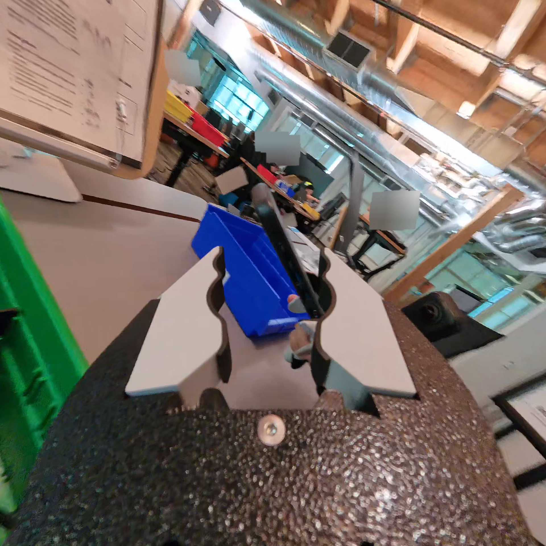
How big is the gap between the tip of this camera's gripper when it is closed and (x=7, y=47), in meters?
0.36

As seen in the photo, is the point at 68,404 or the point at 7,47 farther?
the point at 7,47

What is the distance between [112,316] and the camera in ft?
0.90

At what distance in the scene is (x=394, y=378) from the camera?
0.07 m

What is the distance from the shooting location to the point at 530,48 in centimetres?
235.3

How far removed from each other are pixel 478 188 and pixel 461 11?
2.40 metres

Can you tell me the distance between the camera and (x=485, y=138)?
9.174ft

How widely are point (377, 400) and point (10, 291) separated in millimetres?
224

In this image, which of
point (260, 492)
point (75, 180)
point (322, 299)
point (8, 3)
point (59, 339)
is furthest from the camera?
point (75, 180)

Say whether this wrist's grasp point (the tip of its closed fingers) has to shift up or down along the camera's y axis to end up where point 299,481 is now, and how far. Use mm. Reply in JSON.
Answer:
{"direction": "down", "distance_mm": 53}

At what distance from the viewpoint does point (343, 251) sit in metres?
1.19

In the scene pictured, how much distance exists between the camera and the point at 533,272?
12.235 feet

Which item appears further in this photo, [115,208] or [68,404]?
[115,208]

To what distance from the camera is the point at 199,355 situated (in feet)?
0.23

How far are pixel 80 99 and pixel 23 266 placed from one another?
0.902 ft

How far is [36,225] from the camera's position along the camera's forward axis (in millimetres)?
299

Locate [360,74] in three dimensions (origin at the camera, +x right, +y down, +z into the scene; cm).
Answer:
(121.6, -275.0, 317.6)

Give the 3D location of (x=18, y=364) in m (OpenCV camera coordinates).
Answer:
(-0.162, 0.058, 0.146)

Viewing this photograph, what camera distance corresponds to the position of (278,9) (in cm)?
362.6

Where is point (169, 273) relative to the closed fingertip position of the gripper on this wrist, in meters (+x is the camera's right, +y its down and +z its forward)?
(-0.181, 0.015, 0.249)

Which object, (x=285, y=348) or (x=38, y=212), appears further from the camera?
(x=285, y=348)

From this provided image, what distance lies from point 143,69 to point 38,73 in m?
0.14

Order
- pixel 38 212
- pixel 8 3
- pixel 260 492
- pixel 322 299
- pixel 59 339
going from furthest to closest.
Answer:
pixel 38 212 > pixel 8 3 > pixel 59 339 > pixel 322 299 > pixel 260 492

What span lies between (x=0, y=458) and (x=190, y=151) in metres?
2.57

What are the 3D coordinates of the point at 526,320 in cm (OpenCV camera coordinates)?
(333.1, 61.8, 301.0)

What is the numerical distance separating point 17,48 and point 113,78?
9.8 centimetres

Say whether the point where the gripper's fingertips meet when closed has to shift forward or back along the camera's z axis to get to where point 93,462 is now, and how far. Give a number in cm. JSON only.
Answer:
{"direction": "back", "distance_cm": 10.5}
